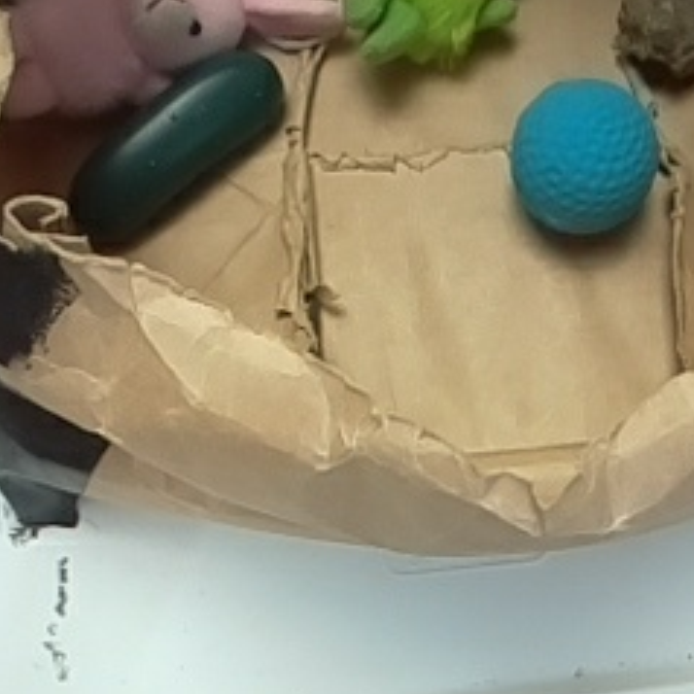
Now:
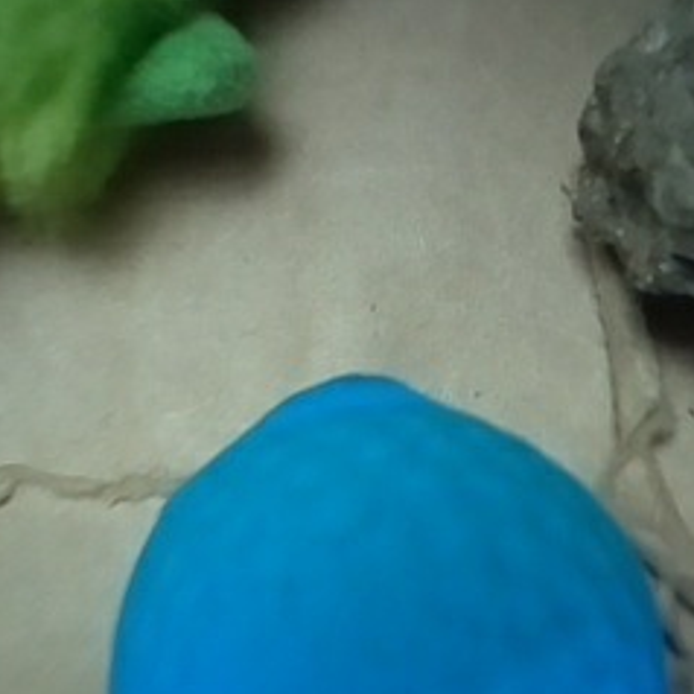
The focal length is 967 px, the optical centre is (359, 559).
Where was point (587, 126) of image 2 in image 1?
[620, 18]
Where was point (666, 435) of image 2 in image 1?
[656, 113]
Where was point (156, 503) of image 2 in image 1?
[496, 150]
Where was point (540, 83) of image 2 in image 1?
[599, 12]
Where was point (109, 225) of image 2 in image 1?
[464, 68]
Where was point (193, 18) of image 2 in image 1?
out of view
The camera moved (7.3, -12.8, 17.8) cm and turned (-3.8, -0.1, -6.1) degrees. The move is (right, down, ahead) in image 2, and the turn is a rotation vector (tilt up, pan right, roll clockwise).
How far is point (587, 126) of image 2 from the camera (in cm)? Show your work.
Same point in image 1: (620, 18)
Lens distortion: too large to triangulate
Estimated depth ≈ 8.2 cm
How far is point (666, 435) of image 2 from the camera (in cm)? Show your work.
Same point in image 1: (656, 113)
Lens distortion: too large to triangulate
Estimated depth ≈ 9.2 cm
